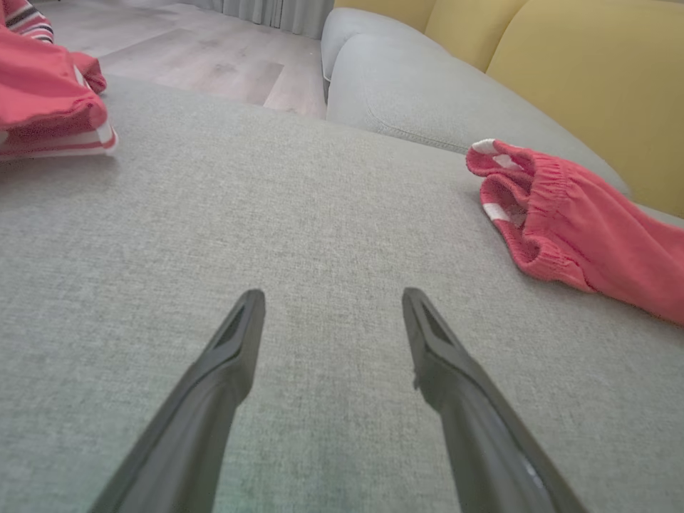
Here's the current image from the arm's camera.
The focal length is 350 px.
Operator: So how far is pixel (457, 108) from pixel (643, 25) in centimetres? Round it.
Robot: A straight line from pixel (457, 108) to pixel (643, 25) would be 57 cm long.
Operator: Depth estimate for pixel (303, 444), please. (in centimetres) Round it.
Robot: In this image, the depth of pixel (303, 444) is roughly 12 cm.
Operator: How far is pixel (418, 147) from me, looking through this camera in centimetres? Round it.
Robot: The distance from the camera to pixel (418, 147) is 37 cm.
